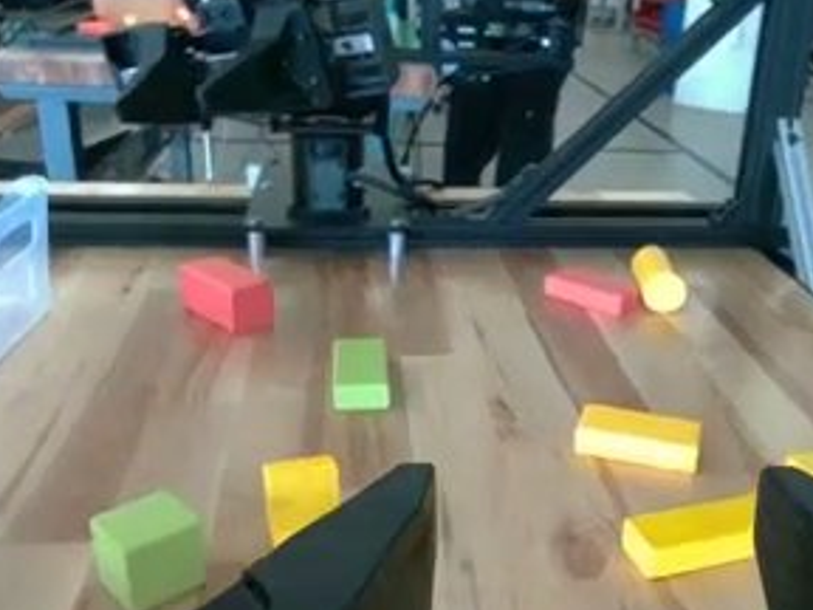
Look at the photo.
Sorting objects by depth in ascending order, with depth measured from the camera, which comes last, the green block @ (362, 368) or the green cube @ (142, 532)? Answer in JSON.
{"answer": "the green block"}
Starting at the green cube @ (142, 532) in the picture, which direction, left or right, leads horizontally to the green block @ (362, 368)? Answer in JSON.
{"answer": "right"}
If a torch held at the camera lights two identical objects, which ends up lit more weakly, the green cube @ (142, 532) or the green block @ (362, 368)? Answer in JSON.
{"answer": "the green block"}
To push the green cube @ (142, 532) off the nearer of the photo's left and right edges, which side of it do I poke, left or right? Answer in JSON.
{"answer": "right"}
